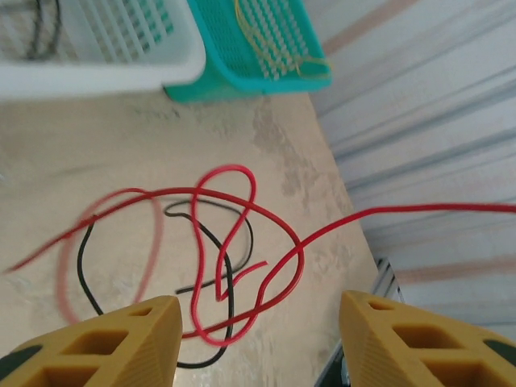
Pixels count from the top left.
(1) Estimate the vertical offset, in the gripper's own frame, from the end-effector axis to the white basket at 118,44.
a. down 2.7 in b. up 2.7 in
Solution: b. up 2.7 in
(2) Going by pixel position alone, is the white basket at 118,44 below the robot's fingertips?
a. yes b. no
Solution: b. no
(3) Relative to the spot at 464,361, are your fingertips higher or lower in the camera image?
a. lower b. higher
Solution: b. higher
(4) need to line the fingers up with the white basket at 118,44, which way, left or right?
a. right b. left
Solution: b. left
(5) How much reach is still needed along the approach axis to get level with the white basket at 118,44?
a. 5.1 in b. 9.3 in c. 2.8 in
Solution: b. 9.3 in
